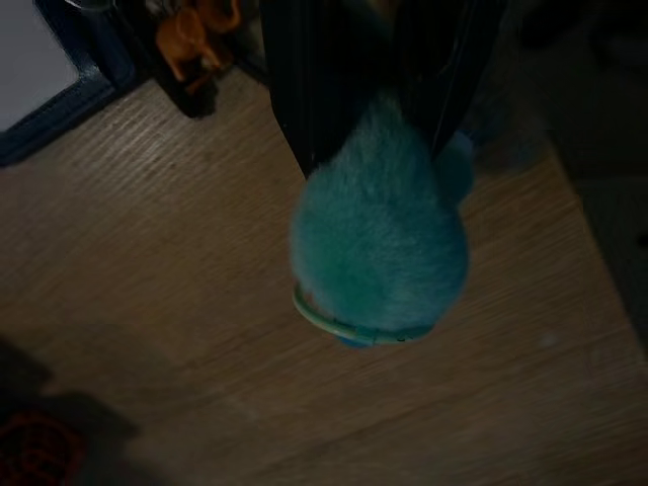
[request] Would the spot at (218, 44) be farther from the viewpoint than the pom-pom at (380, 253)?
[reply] yes
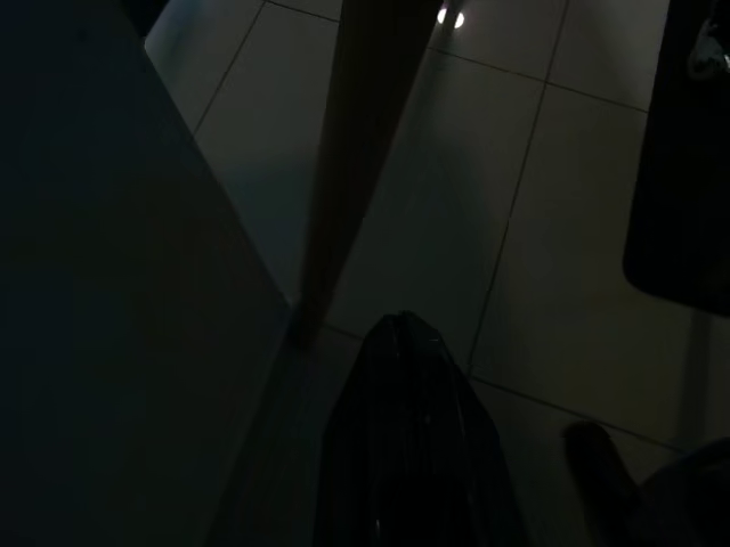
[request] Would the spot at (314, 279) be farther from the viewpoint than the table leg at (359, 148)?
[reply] yes
